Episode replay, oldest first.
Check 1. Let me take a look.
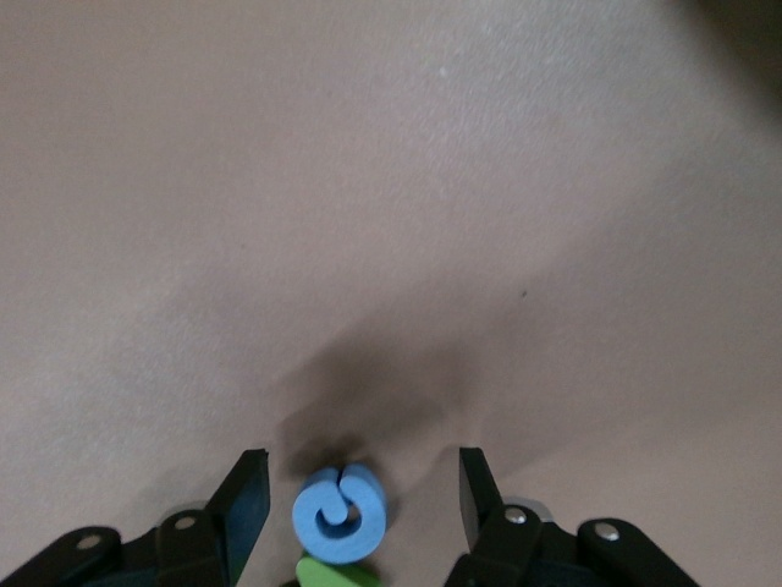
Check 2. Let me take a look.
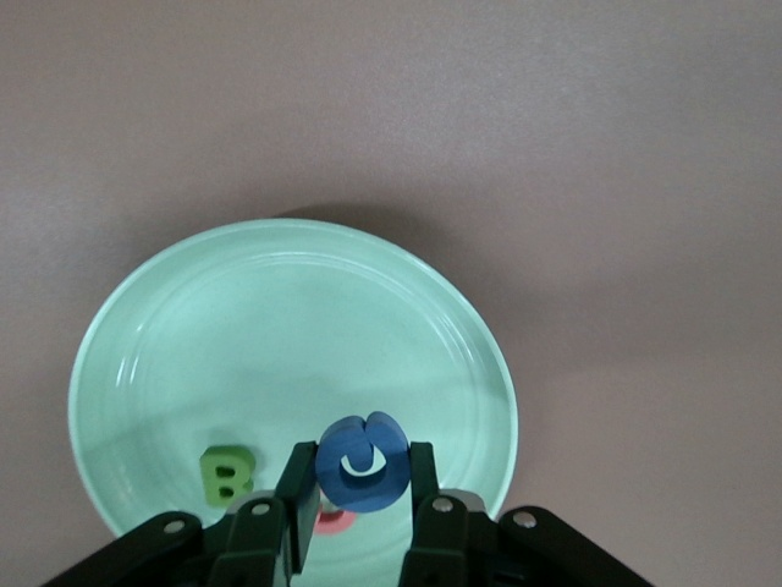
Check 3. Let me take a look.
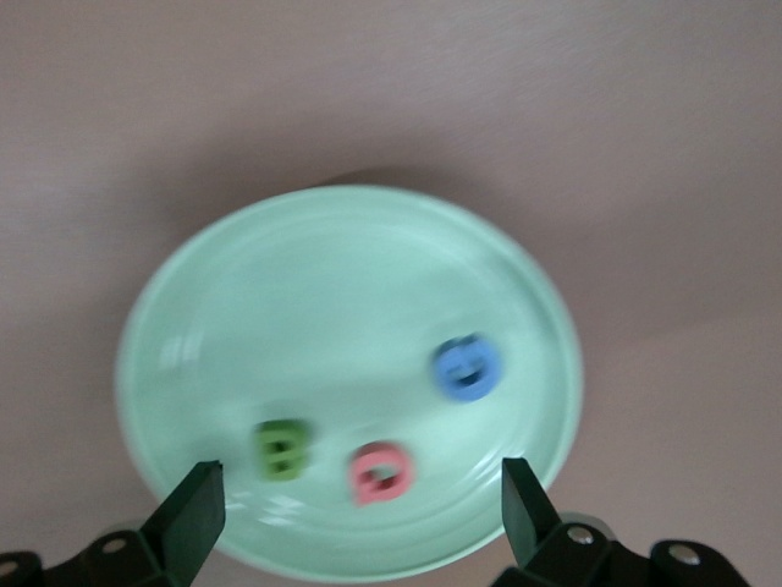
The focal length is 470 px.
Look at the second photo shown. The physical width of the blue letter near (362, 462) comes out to 3 cm.
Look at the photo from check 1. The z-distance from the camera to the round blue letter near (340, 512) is 16 cm.
